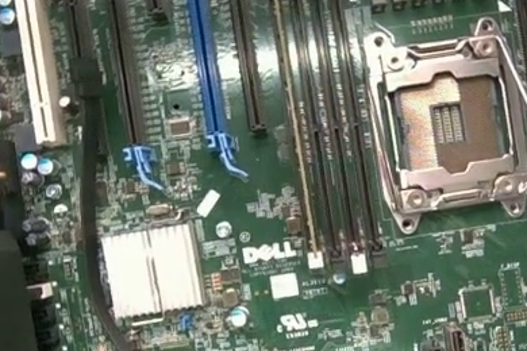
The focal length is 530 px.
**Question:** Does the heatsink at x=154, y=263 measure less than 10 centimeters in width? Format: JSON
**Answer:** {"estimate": true}

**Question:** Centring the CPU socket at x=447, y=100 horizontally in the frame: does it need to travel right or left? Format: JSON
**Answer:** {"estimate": "left"}

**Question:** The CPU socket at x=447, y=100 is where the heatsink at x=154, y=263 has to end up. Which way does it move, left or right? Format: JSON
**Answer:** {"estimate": "right"}

